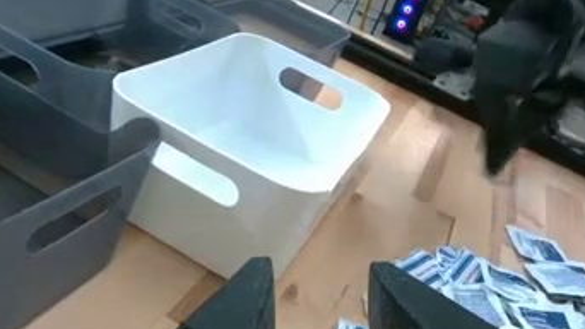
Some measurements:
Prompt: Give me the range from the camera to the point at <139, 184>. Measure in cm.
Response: Depth: 30.6 centimeters.

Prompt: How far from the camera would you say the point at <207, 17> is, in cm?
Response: Estimated at 50.0 centimeters.

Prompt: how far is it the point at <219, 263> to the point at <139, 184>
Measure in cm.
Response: Close to 6.7 centimeters.

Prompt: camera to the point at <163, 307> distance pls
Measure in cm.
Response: Around 31.9 centimeters.

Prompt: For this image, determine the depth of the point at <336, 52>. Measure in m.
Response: The camera is 0.606 meters from the point at <336, 52>.

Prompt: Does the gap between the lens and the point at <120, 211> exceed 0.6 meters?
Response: no

